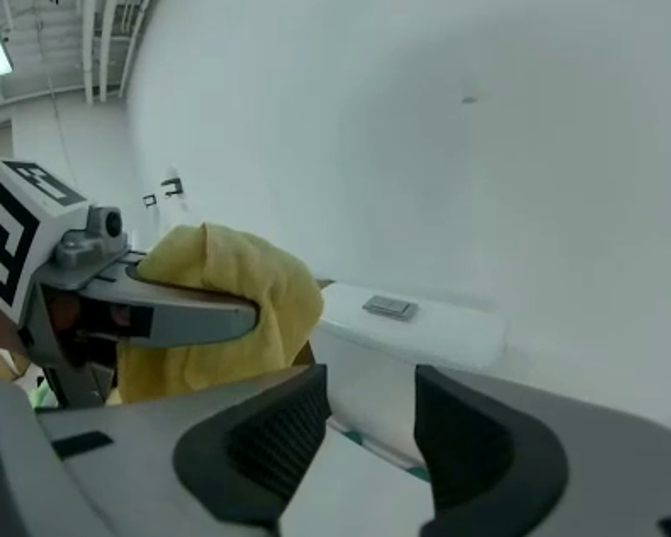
farther from viewpoint point 374,335 vs the cloth at 265,282 = point 374,335
distance camera to point 529,288 (m) = 0.383
point 320,36 camera range (m) = 0.462
point 158,118 observed depth (m) = 1.546
